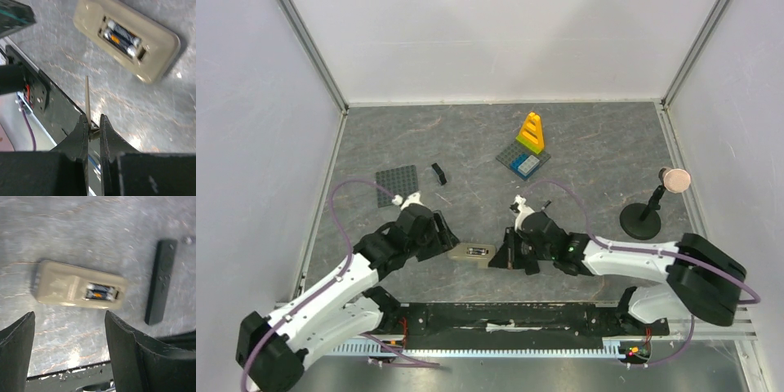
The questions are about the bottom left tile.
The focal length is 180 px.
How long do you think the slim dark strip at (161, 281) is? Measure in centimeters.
15.1 cm
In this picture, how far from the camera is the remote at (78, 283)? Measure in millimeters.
208 mm
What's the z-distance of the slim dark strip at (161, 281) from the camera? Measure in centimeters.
29.2 cm
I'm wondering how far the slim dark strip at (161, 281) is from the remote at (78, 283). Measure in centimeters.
16.5 cm
